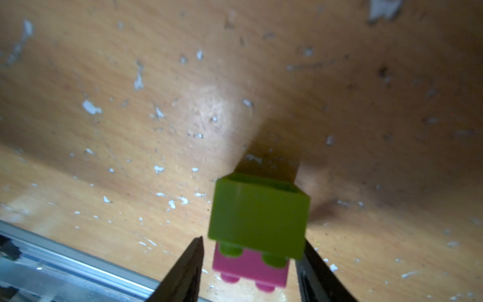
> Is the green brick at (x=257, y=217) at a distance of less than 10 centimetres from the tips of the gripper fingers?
Yes
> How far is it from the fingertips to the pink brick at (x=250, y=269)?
About 24 millimetres
